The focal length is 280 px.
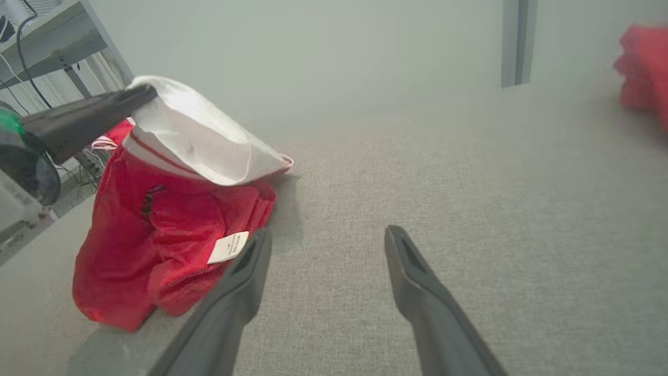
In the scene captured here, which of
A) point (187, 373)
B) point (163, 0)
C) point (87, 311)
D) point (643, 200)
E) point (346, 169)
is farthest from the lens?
point (163, 0)

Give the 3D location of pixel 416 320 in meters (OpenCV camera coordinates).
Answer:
(0.022, 0.036, 0.075)

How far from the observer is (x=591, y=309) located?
14.5cm

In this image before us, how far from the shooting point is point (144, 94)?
20.0 cm

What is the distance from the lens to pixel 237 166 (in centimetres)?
21.1

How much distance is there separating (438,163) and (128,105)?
25.8 cm

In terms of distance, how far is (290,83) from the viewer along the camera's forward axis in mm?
761

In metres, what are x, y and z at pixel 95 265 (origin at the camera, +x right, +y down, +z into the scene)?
(-0.194, 0.063, 0.216)

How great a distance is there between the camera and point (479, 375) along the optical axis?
0.053 metres

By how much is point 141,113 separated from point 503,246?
0.871 feet

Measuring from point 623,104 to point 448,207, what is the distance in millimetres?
229

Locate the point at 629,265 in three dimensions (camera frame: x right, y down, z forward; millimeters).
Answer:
(167, 44, 155)

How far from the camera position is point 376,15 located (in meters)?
0.649

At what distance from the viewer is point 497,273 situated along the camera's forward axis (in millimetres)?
172

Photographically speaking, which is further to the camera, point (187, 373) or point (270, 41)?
point (270, 41)

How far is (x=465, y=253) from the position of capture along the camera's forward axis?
0.621ft

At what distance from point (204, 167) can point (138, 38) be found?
0.785 meters

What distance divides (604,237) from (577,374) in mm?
91

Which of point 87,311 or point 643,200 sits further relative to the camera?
point 87,311

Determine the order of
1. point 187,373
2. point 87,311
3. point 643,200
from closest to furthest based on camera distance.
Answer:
point 187,373 < point 643,200 < point 87,311

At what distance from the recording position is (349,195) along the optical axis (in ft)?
0.899

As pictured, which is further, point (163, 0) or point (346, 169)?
point (163, 0)
